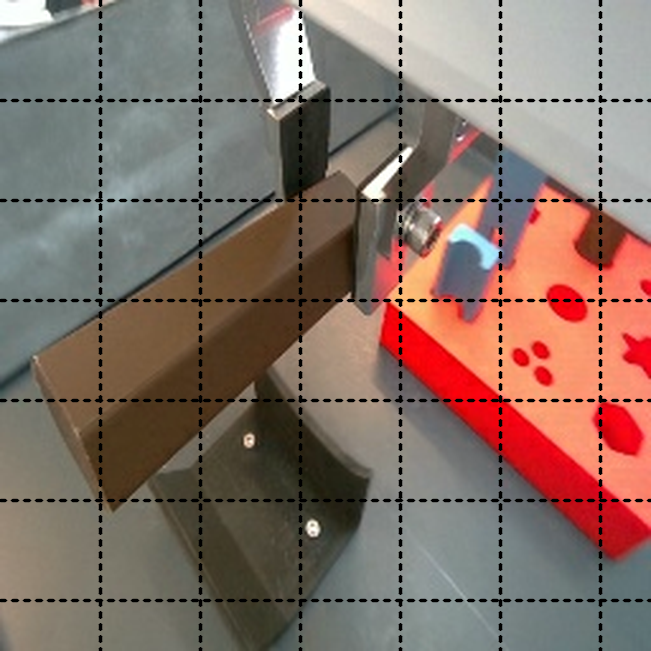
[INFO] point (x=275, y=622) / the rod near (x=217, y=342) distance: 21.7 cm
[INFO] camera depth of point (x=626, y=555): 30.3 cm
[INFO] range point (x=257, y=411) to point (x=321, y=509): 8.6 cm
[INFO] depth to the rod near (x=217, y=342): 10.5 cm
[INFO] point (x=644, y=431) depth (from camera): 29.8 cm
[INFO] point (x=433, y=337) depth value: 33.7 cm
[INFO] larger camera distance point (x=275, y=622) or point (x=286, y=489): point (x=286, y=489)
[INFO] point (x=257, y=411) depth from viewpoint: 34.8 cm
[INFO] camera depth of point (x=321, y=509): 30.7 cm
